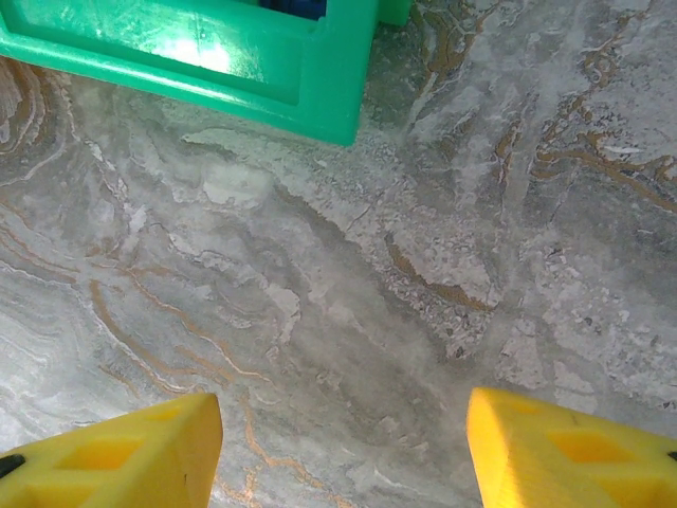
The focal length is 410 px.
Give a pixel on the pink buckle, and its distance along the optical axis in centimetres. No pink buckle in view, so I can't say.
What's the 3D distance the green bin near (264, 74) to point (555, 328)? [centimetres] ~11.0 cm
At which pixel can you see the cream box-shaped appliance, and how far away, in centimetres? I'd need a view that shows the cream box-shaped appliance, and this one doesn't.
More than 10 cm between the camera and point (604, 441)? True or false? false
